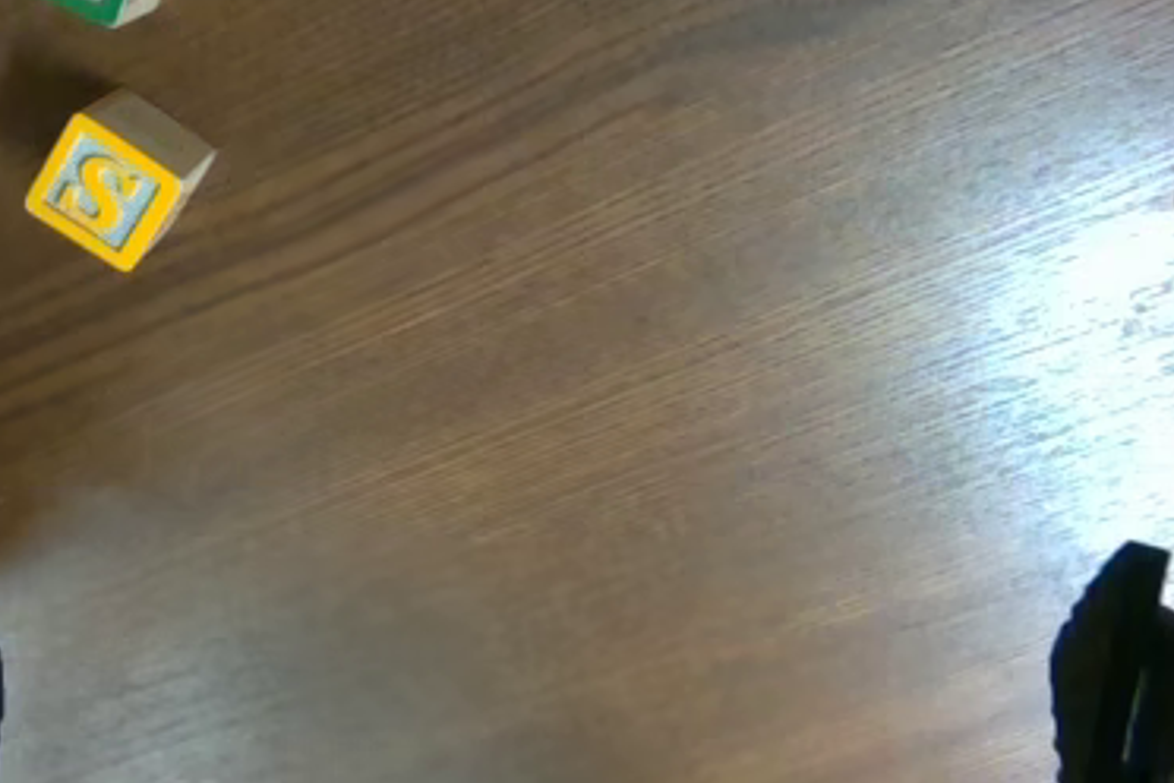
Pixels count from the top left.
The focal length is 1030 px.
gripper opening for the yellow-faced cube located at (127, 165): 3 centimetres
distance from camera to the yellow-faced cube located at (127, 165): 25 centimetres
